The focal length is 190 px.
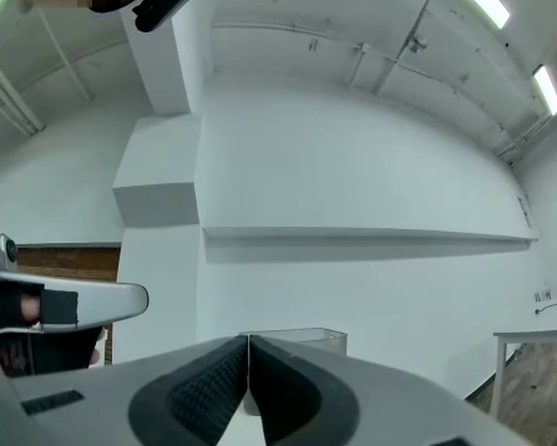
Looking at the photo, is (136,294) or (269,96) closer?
(136,294)

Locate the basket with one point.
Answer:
(300, 339)

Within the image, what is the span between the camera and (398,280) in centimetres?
108.2

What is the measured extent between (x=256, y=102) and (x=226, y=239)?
42.02 inches

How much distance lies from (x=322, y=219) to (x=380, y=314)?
2.148 ft

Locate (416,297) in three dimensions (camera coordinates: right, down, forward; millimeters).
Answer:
(920, 453, 1063)

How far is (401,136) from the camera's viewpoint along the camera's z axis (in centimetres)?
151.4

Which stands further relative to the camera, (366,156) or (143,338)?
(366,156)

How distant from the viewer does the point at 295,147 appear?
3.826 feet

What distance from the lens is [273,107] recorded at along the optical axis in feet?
4.348

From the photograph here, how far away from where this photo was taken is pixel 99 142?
1.001 m

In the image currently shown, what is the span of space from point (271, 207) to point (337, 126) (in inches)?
35.36

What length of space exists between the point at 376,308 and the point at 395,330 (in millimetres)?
198

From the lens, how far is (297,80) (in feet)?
5.245

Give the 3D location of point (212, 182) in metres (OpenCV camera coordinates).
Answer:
(-0.342, -0.219, 0.952)

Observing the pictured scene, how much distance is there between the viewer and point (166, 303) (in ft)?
2.105

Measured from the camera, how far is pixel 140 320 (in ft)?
1.922
